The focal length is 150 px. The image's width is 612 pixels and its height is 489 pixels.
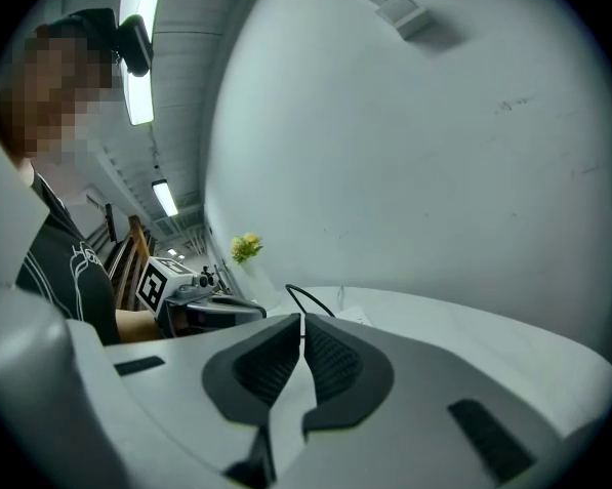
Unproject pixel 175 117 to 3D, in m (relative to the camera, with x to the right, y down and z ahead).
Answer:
(-1.356, -1.321, 1.013)

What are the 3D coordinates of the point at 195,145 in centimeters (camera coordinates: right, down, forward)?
(-147.4, -132.1, 155.8)

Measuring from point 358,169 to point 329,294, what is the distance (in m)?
0.43

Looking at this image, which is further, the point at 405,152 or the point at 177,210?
the point at 177,210

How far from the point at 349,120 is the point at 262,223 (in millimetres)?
732

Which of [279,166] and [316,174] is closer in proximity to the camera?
[316,174]

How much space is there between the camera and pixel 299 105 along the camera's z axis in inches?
15.86

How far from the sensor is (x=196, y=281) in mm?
219

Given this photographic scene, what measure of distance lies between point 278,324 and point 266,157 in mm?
741

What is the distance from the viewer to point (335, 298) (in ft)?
1.66

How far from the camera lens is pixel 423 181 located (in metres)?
0.27

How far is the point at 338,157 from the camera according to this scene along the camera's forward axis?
0.40 metres

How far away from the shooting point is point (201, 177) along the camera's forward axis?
205.3 cm

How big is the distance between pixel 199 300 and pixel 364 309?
38.1 cm

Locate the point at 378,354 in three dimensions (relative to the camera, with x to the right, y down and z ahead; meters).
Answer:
(0.032, 0.048, 0.056)

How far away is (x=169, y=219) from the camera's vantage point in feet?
8.81

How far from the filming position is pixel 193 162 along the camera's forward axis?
1844mm

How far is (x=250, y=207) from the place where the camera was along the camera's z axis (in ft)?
3.21

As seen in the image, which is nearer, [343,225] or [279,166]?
[343,225]

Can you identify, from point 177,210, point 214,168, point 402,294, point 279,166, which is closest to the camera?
point 402,294

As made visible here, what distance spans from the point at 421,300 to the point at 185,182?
10.712 ft

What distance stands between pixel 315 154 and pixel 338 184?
0.13 meters

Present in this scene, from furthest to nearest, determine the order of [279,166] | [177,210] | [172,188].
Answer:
[177,210]
[172,188]
[279,166]
